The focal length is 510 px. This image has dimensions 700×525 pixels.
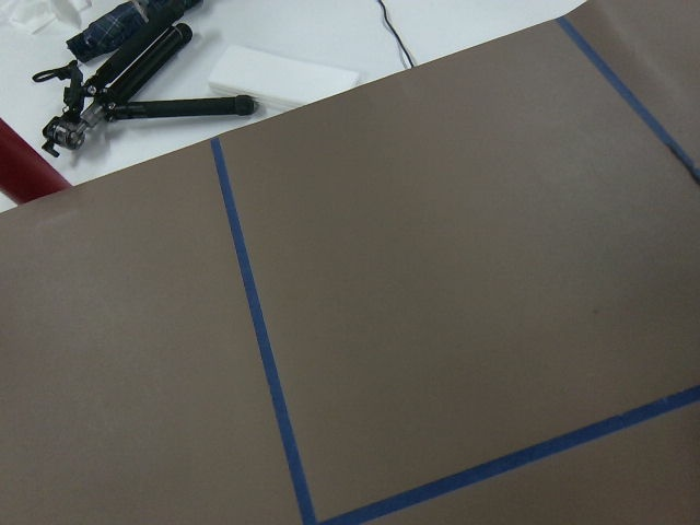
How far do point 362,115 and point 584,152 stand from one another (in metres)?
0.227

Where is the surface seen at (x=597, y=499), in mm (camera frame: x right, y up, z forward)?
(165, -156, 338)

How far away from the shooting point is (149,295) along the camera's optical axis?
0.476 meters

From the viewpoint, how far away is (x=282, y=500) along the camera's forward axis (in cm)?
36.8

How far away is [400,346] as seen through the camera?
0.413 metres

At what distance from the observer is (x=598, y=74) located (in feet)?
1.723

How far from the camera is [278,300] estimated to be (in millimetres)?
452

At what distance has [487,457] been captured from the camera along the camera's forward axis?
361 millimetres

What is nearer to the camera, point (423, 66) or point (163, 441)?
point (163, 441)

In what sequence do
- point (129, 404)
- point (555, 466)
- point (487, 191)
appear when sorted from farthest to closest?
point (487, 191)
point (129, 404)
point (555, 466)

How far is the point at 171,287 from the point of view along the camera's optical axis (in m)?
0.477

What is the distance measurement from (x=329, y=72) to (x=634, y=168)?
1.502ft

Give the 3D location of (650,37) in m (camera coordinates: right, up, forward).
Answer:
(0.320, 0.244, 0.541)

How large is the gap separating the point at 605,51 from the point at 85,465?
63.2 centimetres

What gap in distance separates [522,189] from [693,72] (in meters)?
0.227

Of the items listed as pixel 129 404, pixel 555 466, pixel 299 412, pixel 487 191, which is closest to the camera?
pixel 555 466

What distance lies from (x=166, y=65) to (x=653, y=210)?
2.370 feet

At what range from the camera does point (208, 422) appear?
406 millimetres

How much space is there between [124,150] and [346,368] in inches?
20.24

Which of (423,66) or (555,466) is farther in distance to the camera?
(423,66)

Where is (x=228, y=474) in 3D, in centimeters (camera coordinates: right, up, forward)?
(-9.3, -15.8, 38.4)

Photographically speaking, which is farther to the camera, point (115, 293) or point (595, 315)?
point (115, 293)

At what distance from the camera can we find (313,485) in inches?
14.58
